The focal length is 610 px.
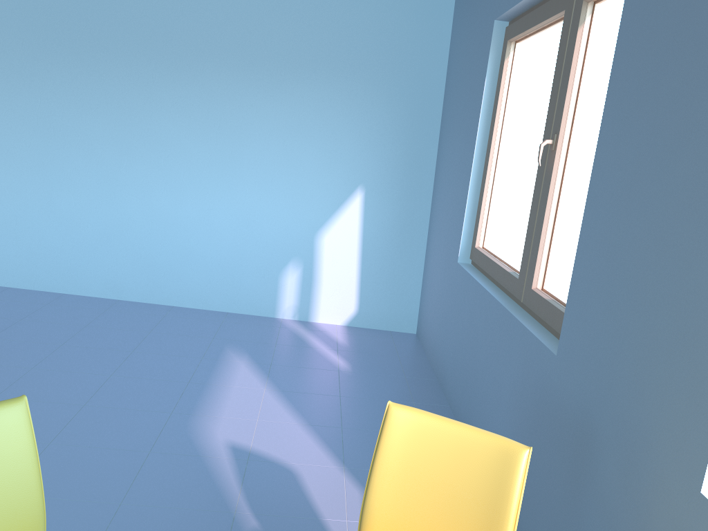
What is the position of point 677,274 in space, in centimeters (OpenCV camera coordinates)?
(70, 2, 133)

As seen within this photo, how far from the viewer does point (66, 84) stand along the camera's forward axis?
413 centimetres

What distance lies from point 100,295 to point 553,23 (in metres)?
3.42

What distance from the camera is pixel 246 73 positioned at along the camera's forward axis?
4.20 meters

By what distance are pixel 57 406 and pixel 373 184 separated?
8.07ft

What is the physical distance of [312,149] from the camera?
4.26 metres

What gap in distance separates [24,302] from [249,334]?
1.53 metres

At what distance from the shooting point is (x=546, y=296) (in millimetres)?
2226

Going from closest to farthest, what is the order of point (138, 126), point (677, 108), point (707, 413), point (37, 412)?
1. point (707, 413)
2. point (677, 108)
3. point (37, 412)
4. point (138, 126)

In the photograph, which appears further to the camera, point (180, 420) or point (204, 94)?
point (204, 94)

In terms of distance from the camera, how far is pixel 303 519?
2.12 m

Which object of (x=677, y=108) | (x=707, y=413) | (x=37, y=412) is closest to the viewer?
(x=707, y=413)

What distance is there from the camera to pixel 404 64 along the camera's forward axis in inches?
168

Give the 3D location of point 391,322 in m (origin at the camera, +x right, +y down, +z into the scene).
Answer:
(0.27, 0.41, 4.38)

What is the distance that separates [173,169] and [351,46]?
4.88ft

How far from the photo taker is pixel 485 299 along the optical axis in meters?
2.76

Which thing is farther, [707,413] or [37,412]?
[37,412]

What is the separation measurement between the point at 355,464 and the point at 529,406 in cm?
81

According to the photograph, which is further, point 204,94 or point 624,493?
point 204,94

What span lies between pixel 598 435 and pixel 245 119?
3298 millimetres

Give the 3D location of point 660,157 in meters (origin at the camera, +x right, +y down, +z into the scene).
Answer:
(0.72, -0.25, 1.45)

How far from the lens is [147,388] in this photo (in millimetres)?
2995

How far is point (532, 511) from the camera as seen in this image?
6.52 feet
